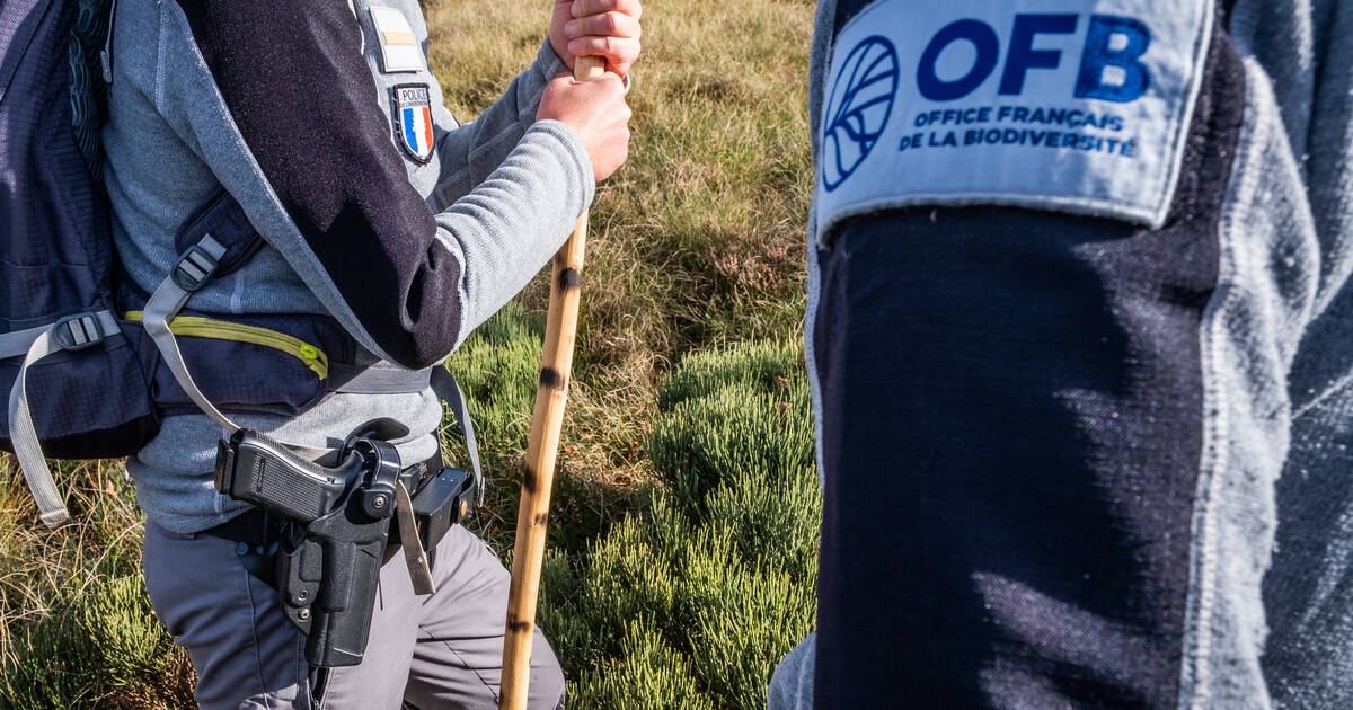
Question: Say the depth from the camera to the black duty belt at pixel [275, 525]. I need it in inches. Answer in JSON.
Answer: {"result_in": 51}

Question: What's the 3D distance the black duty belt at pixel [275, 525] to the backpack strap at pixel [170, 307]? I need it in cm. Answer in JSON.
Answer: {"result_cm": 27}

